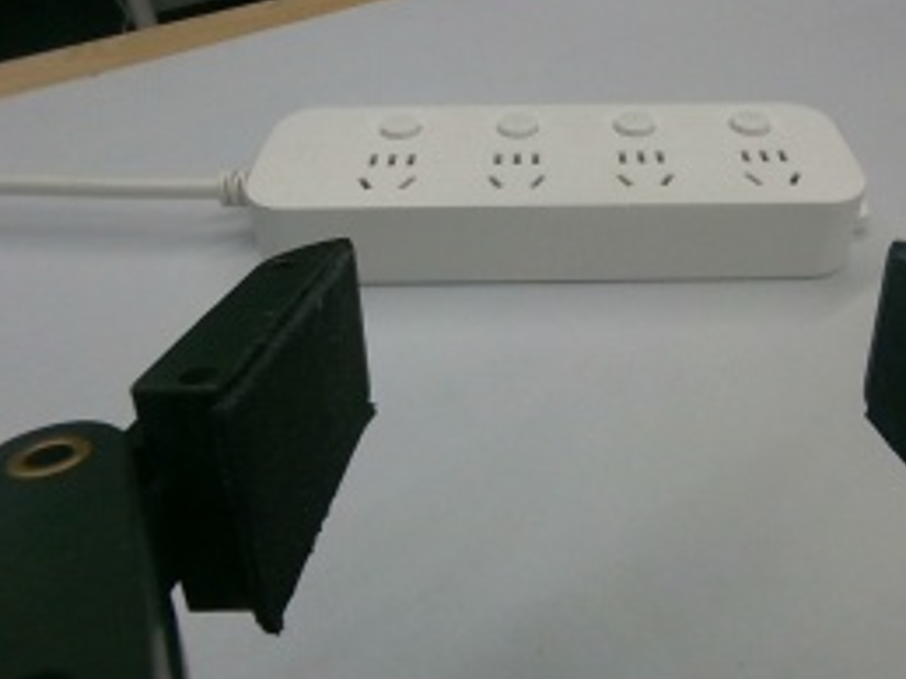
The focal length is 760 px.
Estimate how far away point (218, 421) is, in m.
0.070
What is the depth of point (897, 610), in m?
0.174
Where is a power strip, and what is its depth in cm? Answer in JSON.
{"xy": [550, 190], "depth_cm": 24.7}
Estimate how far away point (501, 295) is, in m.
0.256
